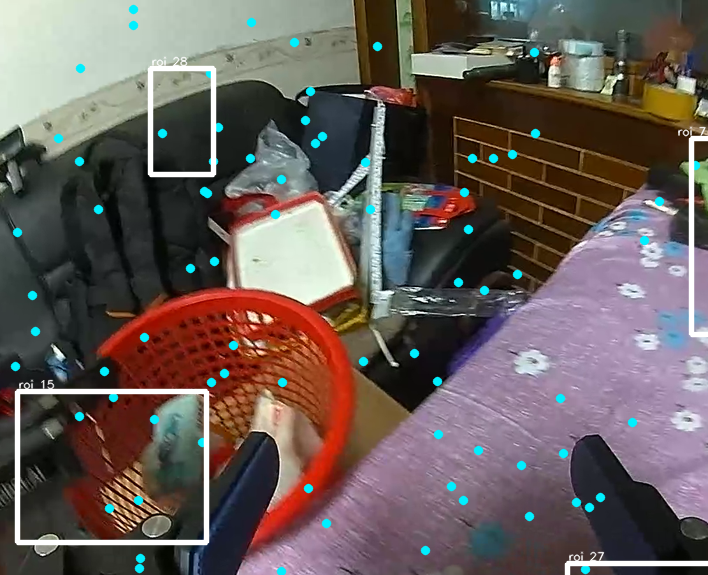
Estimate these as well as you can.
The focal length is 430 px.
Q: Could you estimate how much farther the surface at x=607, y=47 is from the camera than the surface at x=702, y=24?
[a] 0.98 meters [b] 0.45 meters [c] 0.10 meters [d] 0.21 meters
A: d
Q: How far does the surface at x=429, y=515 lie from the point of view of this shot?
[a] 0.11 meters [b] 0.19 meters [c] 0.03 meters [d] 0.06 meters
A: b
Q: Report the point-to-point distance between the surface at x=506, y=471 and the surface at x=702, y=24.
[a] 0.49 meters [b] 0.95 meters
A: b
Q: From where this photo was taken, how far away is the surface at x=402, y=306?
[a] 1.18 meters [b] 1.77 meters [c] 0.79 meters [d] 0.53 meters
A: c
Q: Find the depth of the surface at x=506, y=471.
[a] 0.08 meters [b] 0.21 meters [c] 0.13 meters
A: b
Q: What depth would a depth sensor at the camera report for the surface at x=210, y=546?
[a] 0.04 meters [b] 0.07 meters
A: b
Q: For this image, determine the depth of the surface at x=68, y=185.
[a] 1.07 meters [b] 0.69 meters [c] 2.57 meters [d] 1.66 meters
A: b
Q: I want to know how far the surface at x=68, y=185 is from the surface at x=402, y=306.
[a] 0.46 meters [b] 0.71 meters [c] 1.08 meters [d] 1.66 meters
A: b
